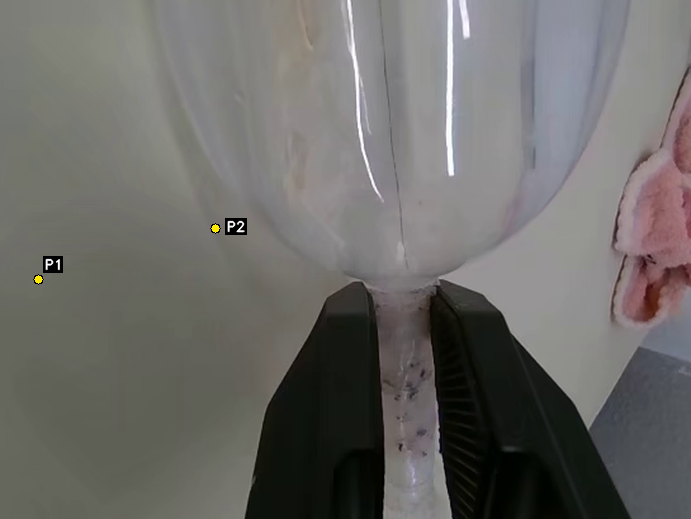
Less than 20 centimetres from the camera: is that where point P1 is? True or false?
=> True.
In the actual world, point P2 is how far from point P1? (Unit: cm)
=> 3.0 centimetres.
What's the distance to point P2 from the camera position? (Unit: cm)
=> 9.5 centimetres.
